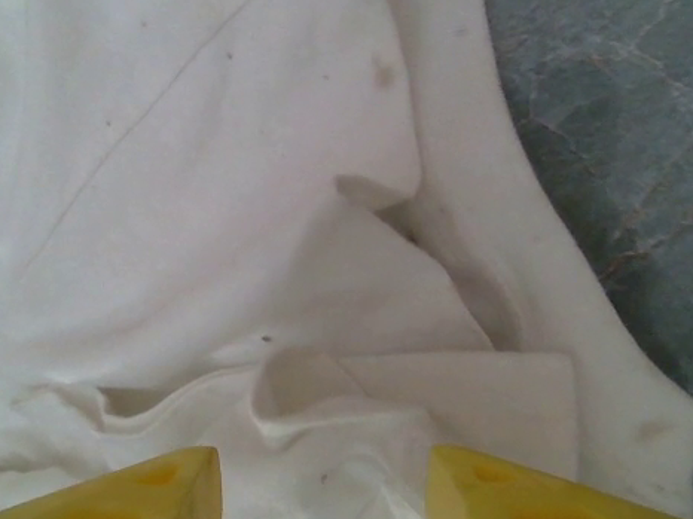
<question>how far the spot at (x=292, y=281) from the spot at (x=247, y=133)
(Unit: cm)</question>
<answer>4.5 centimetres</answer>
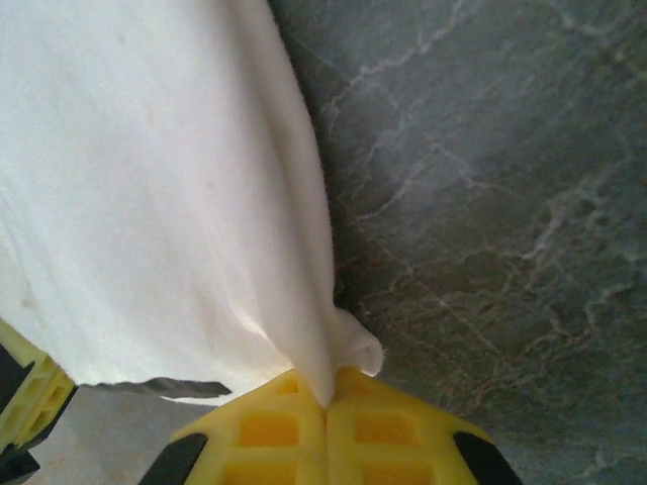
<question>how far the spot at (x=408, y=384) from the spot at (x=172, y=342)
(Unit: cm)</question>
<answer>7.0 centimetres</answer>
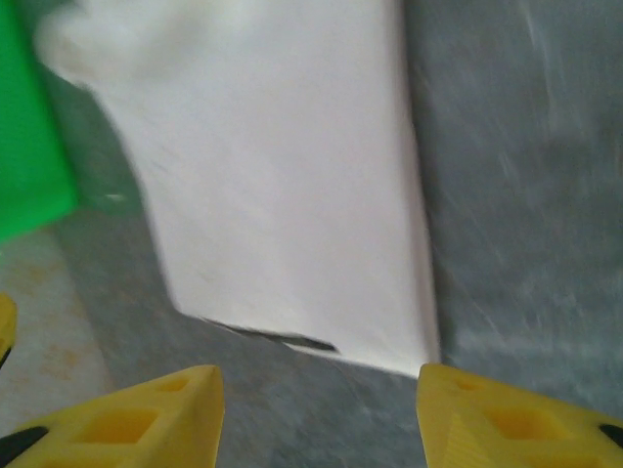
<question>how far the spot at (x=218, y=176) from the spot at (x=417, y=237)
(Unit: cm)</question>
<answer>12.1 centimetres</answer>
